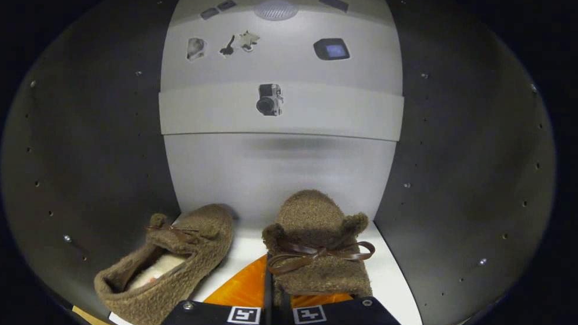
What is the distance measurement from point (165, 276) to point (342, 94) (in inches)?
10.73

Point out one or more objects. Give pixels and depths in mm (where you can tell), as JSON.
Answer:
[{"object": "shoe cabinet", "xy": [87, 151]}, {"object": "pale floor", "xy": [393, 286], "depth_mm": 152}, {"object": "pale back panel", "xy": [281, 110], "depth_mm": 218}]

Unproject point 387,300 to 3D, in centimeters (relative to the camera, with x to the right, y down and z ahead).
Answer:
(11.2, 16.6, 13.4)

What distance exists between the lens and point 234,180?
250mm

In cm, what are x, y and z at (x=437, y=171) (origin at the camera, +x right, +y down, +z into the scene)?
(15.2, 0.6, 15.3)

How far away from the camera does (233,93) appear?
0.696 ft

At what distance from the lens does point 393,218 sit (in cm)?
22.6

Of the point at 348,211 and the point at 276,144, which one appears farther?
the point at 348,211

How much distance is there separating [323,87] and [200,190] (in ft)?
0.759

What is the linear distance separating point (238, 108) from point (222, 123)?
0.094ft

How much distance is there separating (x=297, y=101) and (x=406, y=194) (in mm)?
185

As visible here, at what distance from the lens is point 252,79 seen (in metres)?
0.208

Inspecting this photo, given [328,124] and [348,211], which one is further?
[348,211]

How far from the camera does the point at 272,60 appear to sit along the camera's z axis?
202mm

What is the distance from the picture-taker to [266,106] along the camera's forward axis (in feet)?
0.711

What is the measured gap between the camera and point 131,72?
14.4cm

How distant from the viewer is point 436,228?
0.459ft

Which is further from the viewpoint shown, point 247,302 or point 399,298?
point 399,298
